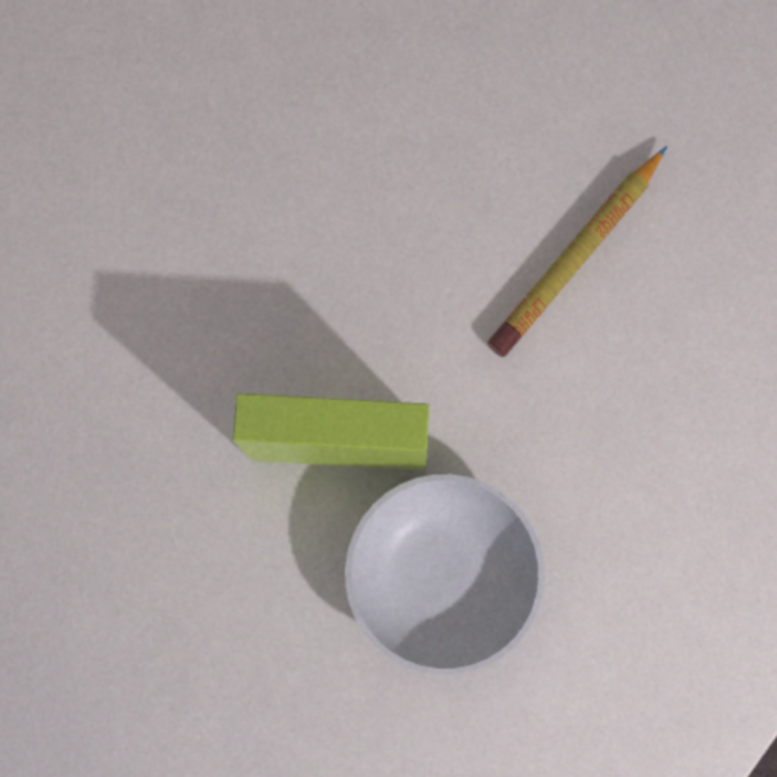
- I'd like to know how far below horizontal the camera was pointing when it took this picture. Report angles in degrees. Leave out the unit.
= 79
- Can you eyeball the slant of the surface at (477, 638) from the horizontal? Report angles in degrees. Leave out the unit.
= 45
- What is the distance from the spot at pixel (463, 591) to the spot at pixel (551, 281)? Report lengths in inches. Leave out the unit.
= 7
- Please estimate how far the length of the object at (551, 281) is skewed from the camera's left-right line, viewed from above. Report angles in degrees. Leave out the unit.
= 50
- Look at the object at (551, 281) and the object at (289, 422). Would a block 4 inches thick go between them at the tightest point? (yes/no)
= No
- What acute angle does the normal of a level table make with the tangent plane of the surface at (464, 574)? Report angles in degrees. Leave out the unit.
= 90
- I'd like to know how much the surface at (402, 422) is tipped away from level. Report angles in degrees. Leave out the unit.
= 0
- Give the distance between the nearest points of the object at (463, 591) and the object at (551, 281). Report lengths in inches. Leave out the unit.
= 3
